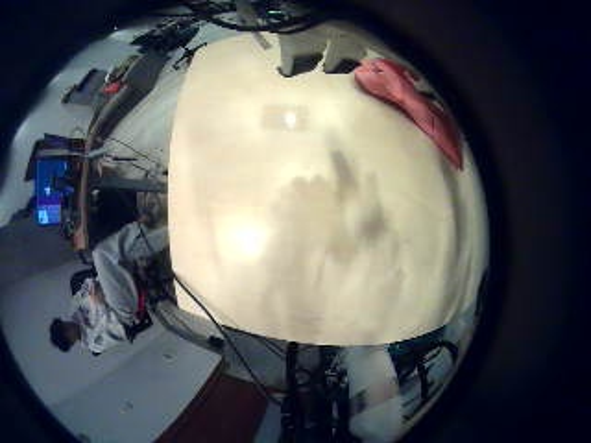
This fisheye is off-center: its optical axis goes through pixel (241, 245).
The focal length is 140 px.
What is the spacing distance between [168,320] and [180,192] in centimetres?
196.2

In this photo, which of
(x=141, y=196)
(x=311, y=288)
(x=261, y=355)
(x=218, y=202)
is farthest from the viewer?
(x=141, y=196)

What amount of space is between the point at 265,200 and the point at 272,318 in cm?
18.4

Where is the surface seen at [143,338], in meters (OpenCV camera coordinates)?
(-1.255, 1.191, 1.300)

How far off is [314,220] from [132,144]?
2.570 meters

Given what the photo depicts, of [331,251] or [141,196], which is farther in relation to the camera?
[141,196]

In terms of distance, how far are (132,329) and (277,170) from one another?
137.7cm

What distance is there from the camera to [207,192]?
20.7 centimetres

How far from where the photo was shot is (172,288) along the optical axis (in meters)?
1.357

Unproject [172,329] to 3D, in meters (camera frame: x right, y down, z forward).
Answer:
(-0.931, 1.137, 1.567)

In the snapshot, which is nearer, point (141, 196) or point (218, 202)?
point (218, 202)

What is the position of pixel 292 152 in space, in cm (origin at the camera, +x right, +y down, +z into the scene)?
(6.6, -12.1, 15.1)

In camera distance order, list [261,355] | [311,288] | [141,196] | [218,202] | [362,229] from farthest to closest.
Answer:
[141,196] → [261,355] → [218,202] → [311,288] → [362,229]

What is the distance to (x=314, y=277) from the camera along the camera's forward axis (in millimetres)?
172

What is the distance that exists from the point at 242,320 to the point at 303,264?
0.480 feet

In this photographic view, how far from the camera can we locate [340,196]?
0.141 meters

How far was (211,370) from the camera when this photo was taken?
102.6cm

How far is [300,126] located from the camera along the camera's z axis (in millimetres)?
138

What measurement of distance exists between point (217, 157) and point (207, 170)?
2.5 centimetres

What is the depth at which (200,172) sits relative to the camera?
205 mm

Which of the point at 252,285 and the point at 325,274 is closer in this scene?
the point at 325,274

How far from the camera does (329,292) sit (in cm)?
16.7

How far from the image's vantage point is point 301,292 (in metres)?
0.182
